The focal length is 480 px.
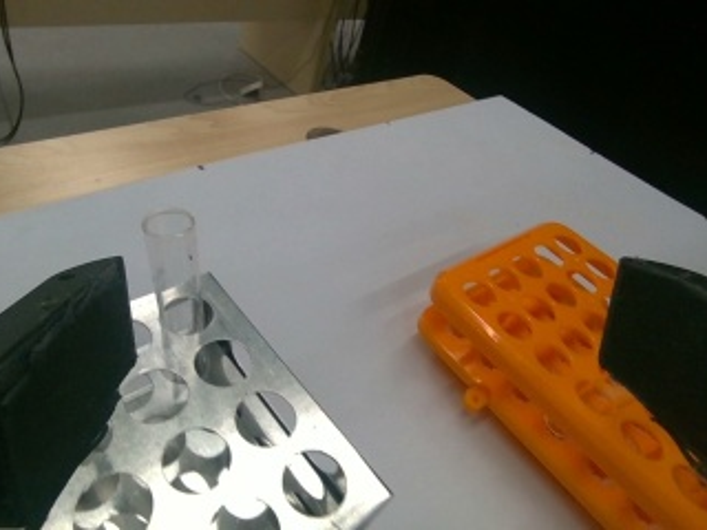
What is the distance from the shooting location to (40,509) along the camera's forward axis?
0.061 m

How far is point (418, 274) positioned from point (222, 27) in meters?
2.411

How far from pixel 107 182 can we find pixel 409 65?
1.238 metres

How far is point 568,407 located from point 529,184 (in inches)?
10.86

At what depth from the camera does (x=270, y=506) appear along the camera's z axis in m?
0.125

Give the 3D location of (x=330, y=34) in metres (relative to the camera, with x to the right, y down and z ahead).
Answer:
(-0.087, -0.844, 1.746)

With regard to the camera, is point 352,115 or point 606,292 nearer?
point 606,292

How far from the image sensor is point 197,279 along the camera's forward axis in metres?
0.155

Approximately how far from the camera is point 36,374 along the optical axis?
5.9cm

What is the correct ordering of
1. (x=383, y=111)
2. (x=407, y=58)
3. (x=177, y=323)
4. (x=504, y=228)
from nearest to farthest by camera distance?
1. (x=177, y=323)
2. (x=504, y=228)
3. (x=383, y=111)
4. (x=407, y=58)

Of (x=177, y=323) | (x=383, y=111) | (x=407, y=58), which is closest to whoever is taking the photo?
(x=177, y=323)

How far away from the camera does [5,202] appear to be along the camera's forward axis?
0.299 m

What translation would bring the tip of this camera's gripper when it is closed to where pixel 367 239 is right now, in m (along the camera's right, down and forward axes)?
(0.008, -0.019, 0.221)

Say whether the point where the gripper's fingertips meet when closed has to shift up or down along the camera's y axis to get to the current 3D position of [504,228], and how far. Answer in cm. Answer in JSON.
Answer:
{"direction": "up", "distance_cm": 3.0}

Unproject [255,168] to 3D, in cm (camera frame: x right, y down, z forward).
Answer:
(-7.5, -7.3, 35.9)

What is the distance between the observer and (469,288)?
0.250m

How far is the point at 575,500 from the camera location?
23.3 centimetres

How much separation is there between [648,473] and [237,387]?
0.538 feet

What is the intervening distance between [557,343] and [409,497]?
0.100m

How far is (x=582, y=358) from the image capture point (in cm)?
23.1

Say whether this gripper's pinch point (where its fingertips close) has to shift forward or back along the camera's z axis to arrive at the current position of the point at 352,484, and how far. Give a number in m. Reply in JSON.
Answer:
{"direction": "forward", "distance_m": 0.024}

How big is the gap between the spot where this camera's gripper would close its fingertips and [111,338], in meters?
0.055

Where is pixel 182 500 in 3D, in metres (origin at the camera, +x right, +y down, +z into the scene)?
(-0.044, 0.061, 0.120)

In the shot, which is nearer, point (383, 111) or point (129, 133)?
point (129, 133)

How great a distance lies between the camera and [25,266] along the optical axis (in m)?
0.244

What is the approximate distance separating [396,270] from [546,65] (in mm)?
1059

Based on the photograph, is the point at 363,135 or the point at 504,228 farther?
the point at 363,135
